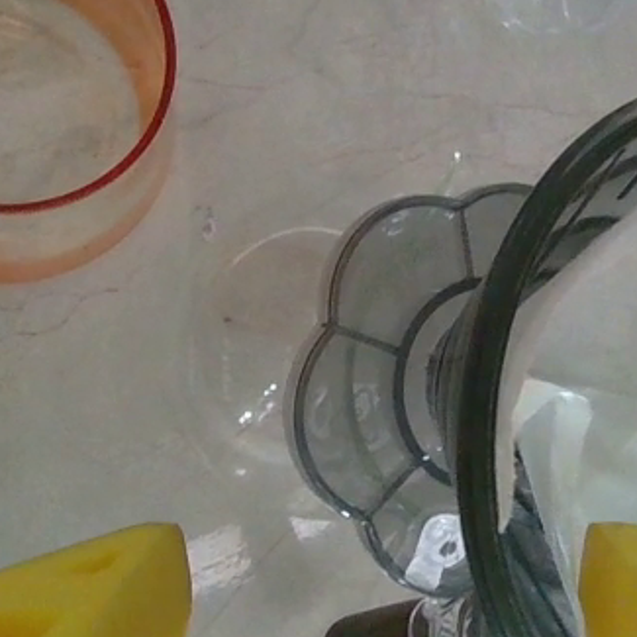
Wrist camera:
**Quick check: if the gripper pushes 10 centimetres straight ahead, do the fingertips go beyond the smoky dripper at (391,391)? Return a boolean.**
True

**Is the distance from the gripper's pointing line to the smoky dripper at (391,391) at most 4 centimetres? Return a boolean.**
True

